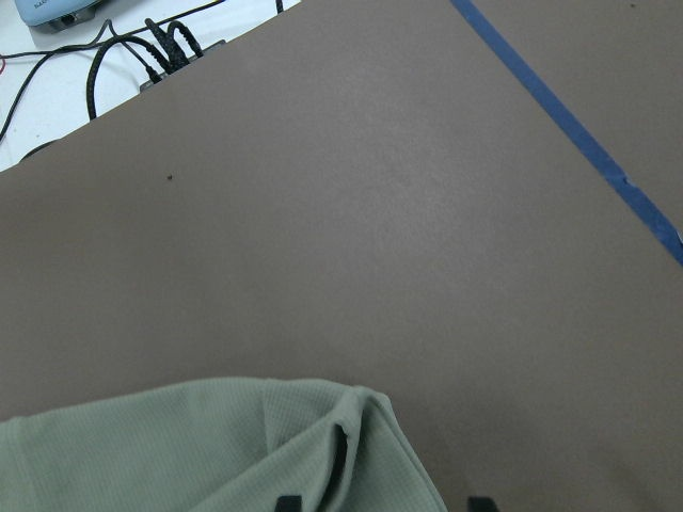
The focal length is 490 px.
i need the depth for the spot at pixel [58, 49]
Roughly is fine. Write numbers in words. fifty-four centimetres
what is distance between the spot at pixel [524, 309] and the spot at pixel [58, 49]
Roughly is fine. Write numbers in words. fifty-six centimetres
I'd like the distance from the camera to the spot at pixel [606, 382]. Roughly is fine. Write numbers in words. twenty-two centimetres
